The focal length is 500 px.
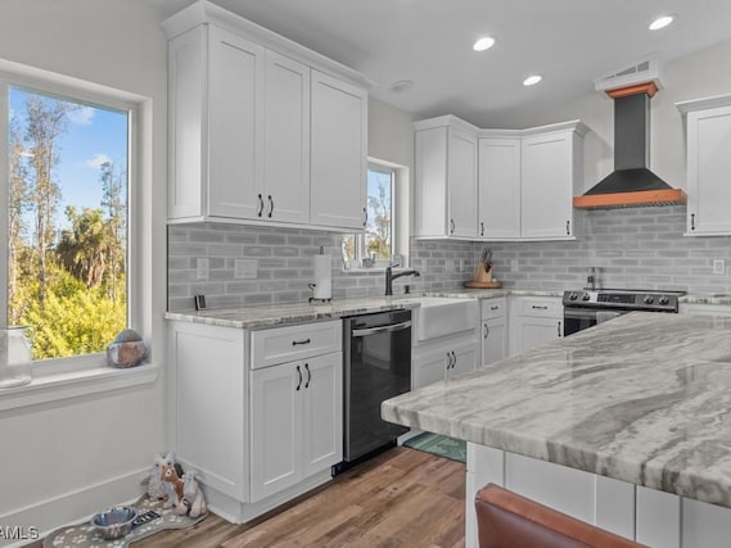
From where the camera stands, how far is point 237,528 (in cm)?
227

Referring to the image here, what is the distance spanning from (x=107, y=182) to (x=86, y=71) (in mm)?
527

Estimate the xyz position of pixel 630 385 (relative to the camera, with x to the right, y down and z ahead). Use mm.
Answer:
(497, 210, 953)

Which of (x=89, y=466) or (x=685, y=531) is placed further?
(x=89, y=466)

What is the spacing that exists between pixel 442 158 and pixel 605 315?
1825 mm

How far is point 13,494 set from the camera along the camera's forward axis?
6.88 ft

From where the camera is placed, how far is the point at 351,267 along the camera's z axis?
383cm

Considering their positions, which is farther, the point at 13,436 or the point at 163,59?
the point at 163,59

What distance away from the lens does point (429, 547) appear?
211 centimetres

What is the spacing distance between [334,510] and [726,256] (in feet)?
12.0

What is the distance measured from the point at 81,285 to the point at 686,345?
2.51m

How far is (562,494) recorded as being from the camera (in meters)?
0.93

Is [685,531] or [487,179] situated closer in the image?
[685,531]

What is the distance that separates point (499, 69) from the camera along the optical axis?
3.98m

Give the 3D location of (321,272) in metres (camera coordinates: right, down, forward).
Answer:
(-0.28, -0.01, 3.23)

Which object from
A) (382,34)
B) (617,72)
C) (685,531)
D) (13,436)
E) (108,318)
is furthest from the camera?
(617,72)

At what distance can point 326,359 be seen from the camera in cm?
265

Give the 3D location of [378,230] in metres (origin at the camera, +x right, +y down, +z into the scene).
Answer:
(0.11, -0.36, 4.20)

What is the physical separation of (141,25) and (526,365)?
2.48m

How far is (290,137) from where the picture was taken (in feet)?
9.33

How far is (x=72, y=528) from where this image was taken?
2.23 metres

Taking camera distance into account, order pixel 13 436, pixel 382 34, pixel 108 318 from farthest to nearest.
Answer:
pixel 382 34, pixel 108 318, pixel 13 436

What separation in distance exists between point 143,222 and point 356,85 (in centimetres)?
162
